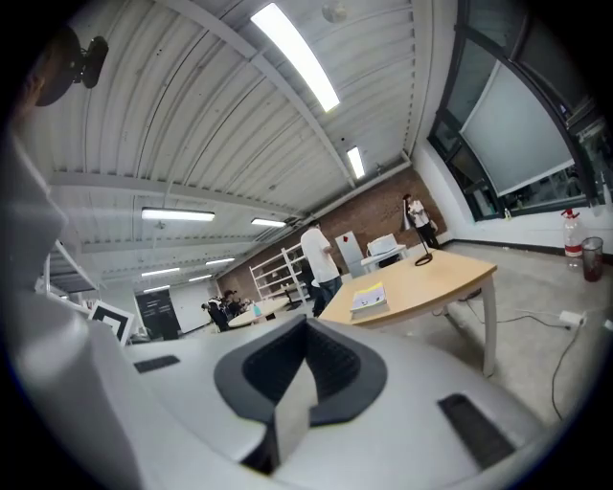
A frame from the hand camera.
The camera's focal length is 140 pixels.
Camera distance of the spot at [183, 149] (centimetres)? 123.2 centimetres
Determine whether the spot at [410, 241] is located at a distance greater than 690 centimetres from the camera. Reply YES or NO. NO
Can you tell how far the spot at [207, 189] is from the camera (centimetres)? 207.9 centimetres
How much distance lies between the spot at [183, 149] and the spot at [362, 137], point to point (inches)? 113.7 inches
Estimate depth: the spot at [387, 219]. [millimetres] 3828 millimetres
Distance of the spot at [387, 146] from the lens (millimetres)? 2765 millimetres
